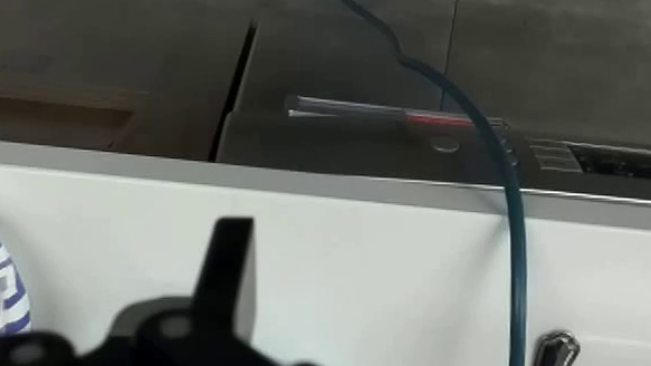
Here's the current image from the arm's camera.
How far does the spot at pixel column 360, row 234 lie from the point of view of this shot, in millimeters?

Roughly 463 mm from the viewpoint.

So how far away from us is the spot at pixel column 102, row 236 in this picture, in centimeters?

The camera is 45.6 cm from the spot at pixel column 102, row 236.

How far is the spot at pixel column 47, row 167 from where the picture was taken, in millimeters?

444 mm.

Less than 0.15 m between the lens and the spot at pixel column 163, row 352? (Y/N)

Y

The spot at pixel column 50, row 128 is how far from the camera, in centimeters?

The camera is 49.5 cm from the spot at pixel column 50, row 128.

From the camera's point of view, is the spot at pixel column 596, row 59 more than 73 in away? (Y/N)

N

